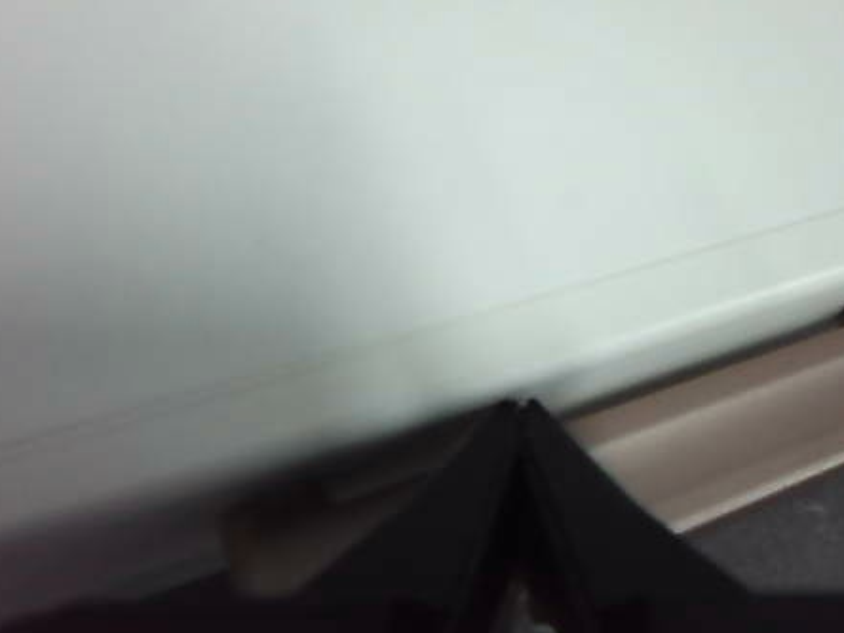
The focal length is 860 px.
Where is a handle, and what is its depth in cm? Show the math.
Pixel: (789, 428)
Edges: (755, 356), (805, 479)
Span in the image = √((805 - 755)² + (479 - 356)²) = 133 px
Real span ≈ 2.3 cm
Distance from the camera = focal length · real span / span in the image = 860 · 2.3 / 133 = 14.9 cm
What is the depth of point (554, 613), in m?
0.096
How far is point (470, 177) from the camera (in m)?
0.151
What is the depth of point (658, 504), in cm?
13.6
